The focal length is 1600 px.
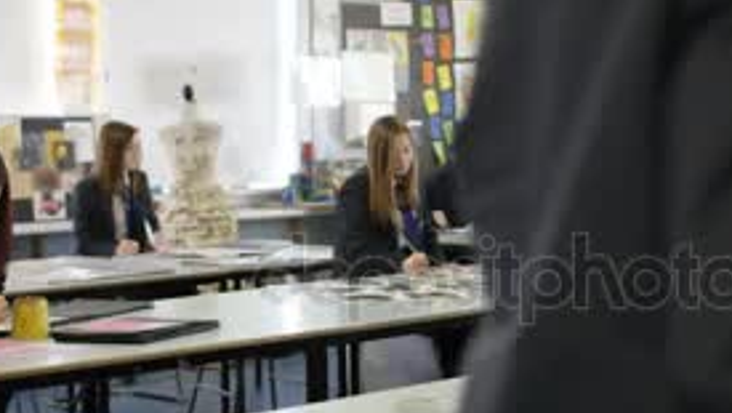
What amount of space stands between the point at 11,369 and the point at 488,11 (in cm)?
311

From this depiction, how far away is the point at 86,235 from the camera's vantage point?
7644mm

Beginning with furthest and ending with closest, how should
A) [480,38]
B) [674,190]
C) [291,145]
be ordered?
[291,145], [480,38], [674,190]

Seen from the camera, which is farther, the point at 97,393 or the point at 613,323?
the point at 97,393

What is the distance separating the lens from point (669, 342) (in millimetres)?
771

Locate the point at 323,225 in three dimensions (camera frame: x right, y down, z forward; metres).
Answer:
(-0.28, 0.12, 10.68)

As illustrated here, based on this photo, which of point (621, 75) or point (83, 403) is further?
point (83, 403)

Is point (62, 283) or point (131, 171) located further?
point (131, 171)

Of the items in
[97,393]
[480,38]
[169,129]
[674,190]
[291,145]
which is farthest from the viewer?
[291,145]

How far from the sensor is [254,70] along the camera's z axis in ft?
35.3

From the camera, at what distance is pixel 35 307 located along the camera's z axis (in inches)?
174

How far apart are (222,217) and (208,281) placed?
1.12 meters

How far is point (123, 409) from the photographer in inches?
298

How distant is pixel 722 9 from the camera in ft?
2.46

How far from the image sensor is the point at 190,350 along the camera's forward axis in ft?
13.7

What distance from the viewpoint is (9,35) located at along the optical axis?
9.45m

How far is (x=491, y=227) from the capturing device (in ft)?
3.03

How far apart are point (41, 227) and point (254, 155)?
2109mm

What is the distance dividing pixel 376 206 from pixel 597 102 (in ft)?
19.4

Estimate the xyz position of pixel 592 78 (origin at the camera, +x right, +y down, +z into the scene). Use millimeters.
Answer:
(115, -65, 809)

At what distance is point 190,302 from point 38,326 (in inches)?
31.3

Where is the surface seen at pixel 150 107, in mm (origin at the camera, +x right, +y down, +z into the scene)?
(-1327, -612, 10071)

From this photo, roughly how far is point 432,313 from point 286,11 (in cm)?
643
